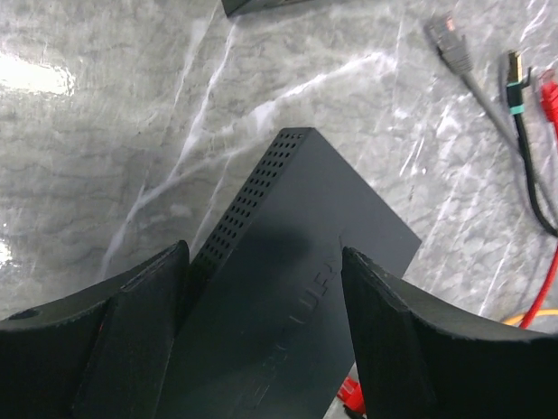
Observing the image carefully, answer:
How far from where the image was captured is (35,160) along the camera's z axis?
12.0 centimetres

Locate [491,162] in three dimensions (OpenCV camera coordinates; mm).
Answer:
(161, -36, 265)

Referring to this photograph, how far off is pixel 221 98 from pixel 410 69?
0.392ft

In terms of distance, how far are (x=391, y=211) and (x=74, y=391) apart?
0.151 meters

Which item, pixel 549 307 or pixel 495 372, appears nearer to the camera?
pixel 495 372

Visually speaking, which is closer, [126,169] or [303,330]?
[126,169]

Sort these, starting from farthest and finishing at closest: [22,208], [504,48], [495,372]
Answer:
[504,48], [22,208], [495,372]

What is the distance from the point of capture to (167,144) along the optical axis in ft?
0.465

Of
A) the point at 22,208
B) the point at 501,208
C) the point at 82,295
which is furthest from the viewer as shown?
the point at 501,208

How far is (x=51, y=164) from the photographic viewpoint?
0.123 meters

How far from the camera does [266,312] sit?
5.87 inches

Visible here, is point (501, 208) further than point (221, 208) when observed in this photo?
Yes

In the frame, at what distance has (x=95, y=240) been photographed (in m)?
0.134

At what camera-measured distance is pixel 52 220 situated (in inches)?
4.95

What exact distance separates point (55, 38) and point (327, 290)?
14.4 cm

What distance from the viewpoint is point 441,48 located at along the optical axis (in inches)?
8.47

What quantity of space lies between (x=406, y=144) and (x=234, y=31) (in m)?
0.122

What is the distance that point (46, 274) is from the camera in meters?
0.127

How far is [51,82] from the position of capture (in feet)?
0.389

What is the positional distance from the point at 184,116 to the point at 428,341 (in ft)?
0.394

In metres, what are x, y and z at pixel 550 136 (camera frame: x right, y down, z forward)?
(0.237, -0.063, 0.306)

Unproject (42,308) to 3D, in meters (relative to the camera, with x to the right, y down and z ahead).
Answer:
(-0.054, 0.023, 0.080)

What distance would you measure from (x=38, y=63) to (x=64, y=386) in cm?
10.4
